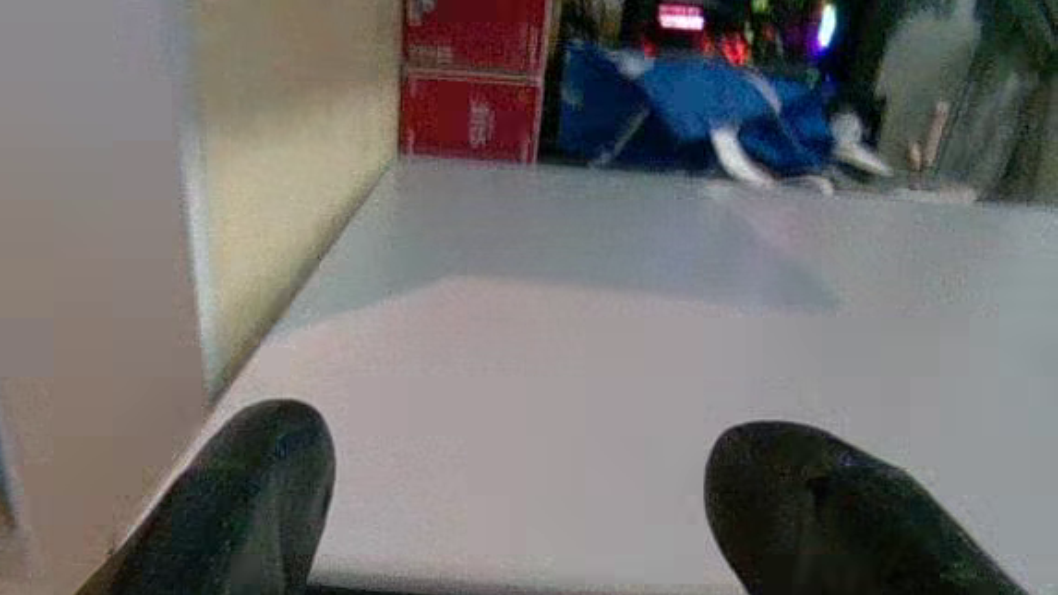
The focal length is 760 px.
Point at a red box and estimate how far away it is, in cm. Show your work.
Location: (477, 17)
Edge pixels: (407, 15), (549, 20)
Apparent span = √((549 - 407)² + (20 - 15)²) = 142 px
Actual span ≈ 14.8 cm
Depth = focal length × actual span / apparent span = 760 × 14.8 / 142 = 79.2 cm
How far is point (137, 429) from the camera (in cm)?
33.5
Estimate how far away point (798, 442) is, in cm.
8.7
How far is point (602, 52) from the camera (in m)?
0.885
